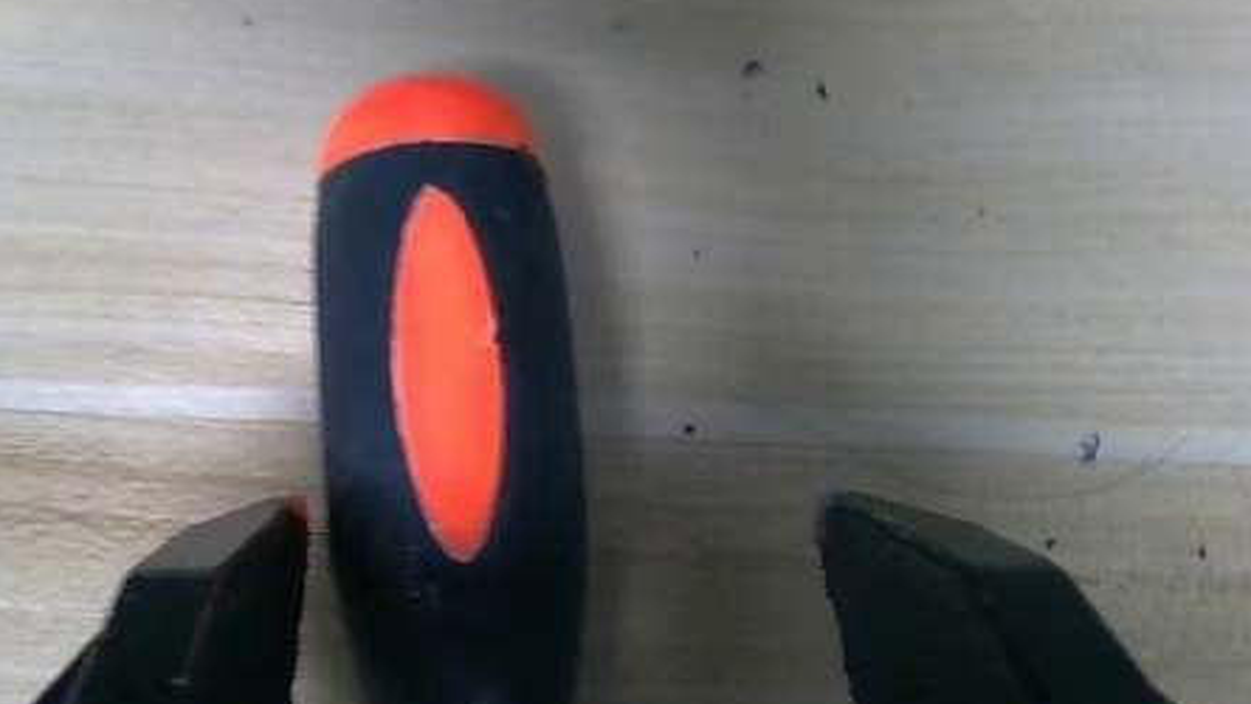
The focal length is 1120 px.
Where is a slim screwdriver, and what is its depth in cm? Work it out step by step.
Pixel: (452, 570)
Edges: (335, 574), (585, 560)
Size in the image = √((585 − 335)² + (574 − 560)²) = 250 px
True size ≈ 2.3 cm
Distance from the camera = focal length × true size ÷ size in the image = 1120 × 2.3 ÷ 250 = 10.3 cm
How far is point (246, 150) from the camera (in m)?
0.13
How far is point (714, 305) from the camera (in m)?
0.13
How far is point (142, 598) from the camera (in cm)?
8.1
